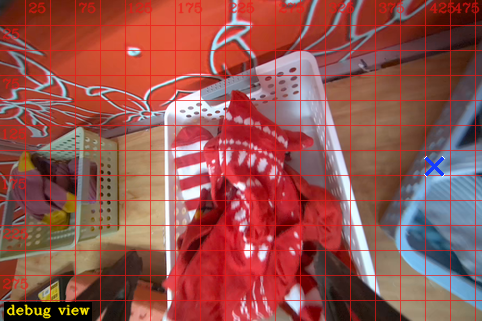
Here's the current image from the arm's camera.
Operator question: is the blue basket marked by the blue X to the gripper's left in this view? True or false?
false
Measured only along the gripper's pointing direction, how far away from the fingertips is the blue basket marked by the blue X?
60 millimeters
